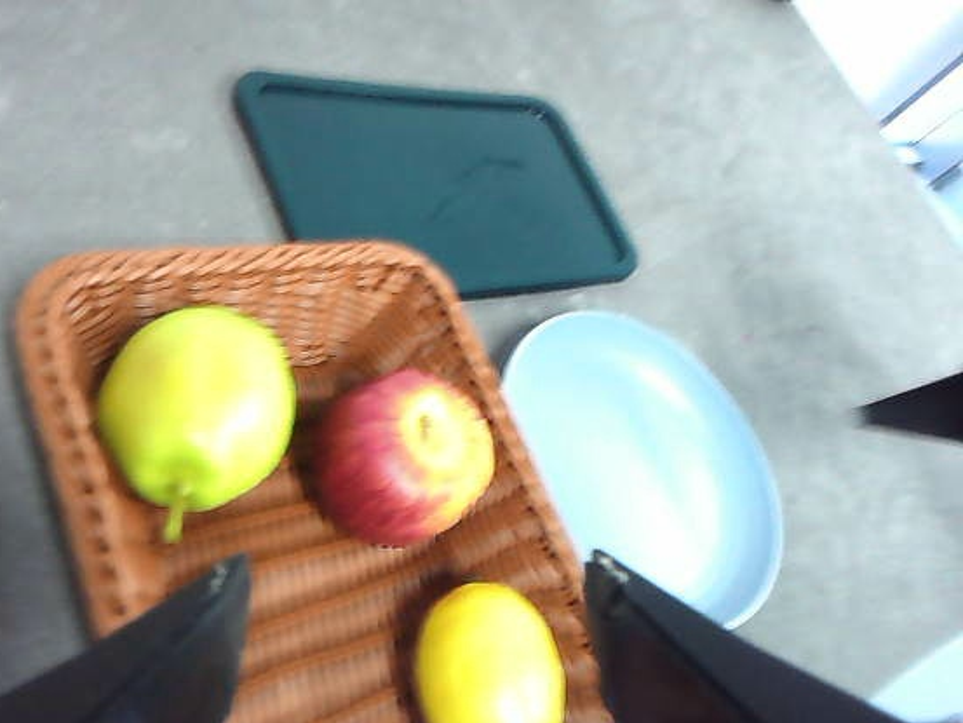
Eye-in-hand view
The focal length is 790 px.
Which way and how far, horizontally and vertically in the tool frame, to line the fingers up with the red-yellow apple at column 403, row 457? To center the red-yellow apple at column 403, row 457 on the tool axis, the gripper moves 0.6 centimetres left and 5.1 centimetres down.
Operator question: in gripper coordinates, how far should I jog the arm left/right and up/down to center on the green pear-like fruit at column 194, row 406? Move the gripper 7.9 centimetres left and 2.1 centimetres down.
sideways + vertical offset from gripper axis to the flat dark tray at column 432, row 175 To center the flat dark tray at column 432, row 175 on the tool axis, the gripper moves 0.9 centimetres right and 4.0 centimetres up.
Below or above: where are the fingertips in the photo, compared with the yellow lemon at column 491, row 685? In the photo, the fingertips are above the yellow lemon at column 491, row 685.
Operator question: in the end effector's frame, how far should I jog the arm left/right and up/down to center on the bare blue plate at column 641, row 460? To line the gripper up with the bare blue plate at column 641, row 460 in its own frame, it should move 13.8 centimetres right and 12.4 centimetres down.
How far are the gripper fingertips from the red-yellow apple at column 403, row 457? Looks like 17.9 centimetres.
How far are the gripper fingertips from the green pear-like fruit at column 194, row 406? Looks like 16.8 centimetres.
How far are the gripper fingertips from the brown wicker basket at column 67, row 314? Looks like 21.9 centimetres.
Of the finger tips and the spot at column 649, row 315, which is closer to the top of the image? The spot at column 649, row 315 is closer to the top edge than the finger tips.
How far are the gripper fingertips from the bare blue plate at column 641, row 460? Looks like 38.3 centimetres.
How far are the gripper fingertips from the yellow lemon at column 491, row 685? Looks like 18.4 centimetres.
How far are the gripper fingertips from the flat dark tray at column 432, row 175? Looks like 42.7 centimetres.
